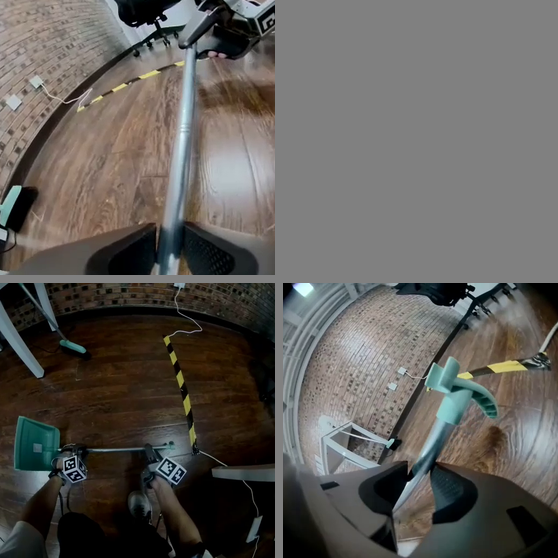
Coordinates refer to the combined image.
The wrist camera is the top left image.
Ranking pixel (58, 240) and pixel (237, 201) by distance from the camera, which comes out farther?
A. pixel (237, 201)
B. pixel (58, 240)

B.

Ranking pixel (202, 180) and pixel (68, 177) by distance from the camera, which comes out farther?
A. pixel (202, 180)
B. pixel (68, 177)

B.

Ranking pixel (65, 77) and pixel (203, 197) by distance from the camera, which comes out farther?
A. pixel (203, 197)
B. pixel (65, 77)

B.

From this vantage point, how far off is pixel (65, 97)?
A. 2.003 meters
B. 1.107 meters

B.

